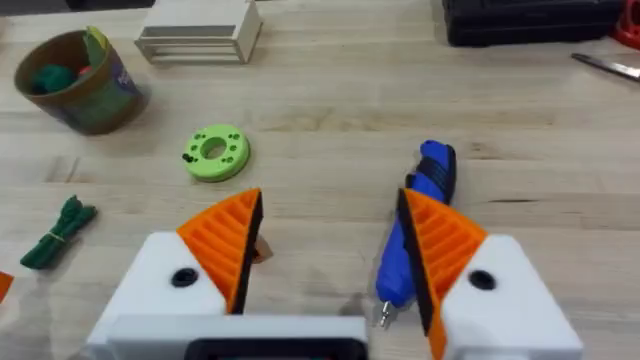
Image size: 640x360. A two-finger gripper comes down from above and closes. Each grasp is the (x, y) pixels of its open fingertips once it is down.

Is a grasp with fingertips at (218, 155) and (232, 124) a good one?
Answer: Yes

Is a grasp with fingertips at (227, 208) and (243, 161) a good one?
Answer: No

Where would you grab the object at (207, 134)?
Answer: [[220, 186], [246, 132]]

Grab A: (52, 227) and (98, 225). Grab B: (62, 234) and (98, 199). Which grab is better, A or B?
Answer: A

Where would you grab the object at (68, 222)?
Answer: [[47, 285], [53, 223]]

